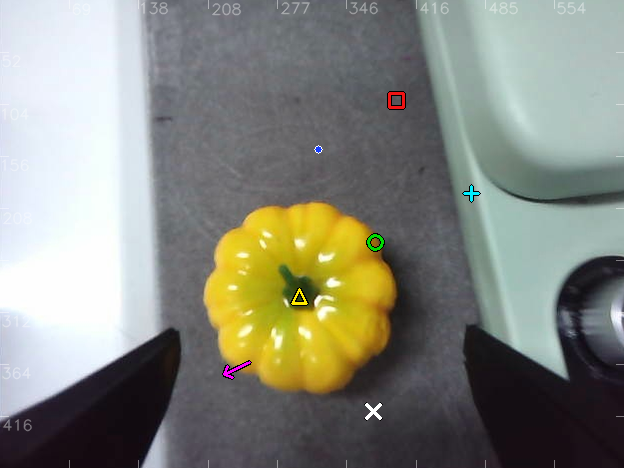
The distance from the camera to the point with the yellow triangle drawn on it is 16.7 centimetres.
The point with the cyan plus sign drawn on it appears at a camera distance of 18.3 centimetres.
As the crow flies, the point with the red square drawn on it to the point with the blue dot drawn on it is 5.3 centimetres.
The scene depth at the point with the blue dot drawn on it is 24.2 centimetres.
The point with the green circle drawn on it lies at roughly 18.6 centimetres from the camera.
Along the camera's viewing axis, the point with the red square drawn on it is 24.9 centimetres out.
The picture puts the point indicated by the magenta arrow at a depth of 21.5 centimetres.
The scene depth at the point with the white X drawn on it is 21.0 centimetres.
